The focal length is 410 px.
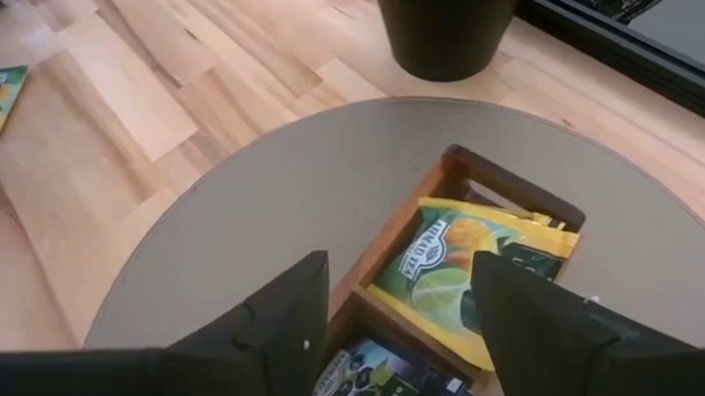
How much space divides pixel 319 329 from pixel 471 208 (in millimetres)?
119

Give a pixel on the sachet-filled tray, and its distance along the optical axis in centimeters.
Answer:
(383, 253), 19.2 centimeters

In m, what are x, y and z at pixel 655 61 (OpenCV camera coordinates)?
(0.211, -0.095, 0.271)

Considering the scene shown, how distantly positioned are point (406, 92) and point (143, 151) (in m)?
0.201

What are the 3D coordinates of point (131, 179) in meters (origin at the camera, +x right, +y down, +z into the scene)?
(-0.158, -0.013, 0.294)

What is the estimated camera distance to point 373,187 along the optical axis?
0.268 meters

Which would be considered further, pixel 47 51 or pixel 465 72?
pixel 47 51

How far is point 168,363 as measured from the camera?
0.035 meters

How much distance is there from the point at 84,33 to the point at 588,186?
1.461 ft

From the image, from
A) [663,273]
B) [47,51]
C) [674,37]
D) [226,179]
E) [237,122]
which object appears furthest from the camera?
[47,51]

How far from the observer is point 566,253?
6.39 inches

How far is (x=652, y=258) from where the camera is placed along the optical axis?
0.223 meters

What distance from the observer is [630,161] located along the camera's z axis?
256 millimetres

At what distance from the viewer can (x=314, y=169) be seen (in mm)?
279

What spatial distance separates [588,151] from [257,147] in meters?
0.227

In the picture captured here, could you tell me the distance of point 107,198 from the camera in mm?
288

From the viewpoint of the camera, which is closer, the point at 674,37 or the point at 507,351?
the point at 507,351

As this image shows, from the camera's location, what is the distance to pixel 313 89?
1.036 feet
